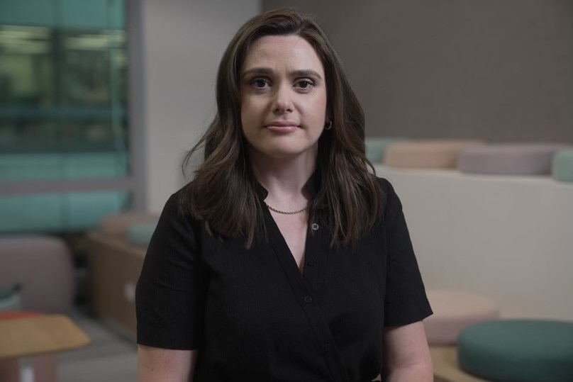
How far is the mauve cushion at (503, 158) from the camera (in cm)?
308.0
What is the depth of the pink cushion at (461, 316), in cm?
254.9
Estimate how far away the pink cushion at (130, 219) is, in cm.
535.2
